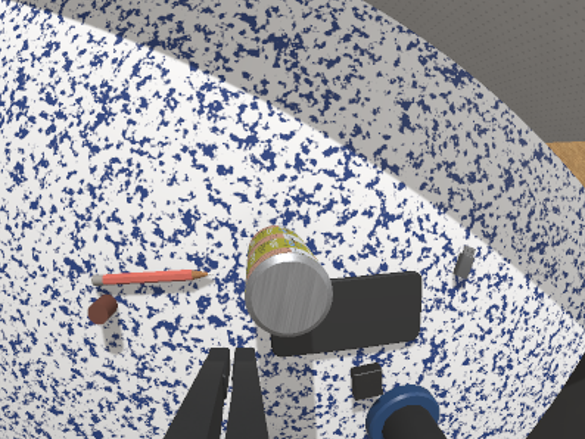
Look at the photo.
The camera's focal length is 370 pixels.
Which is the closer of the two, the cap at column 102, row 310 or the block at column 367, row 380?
cap
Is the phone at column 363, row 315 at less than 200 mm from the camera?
no
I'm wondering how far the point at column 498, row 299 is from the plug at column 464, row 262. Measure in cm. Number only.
7.9
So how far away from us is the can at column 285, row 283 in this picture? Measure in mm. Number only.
211
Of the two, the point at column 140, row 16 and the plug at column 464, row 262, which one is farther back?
plug at column 464, row 262
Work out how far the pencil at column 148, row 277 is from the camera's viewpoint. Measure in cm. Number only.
32.4
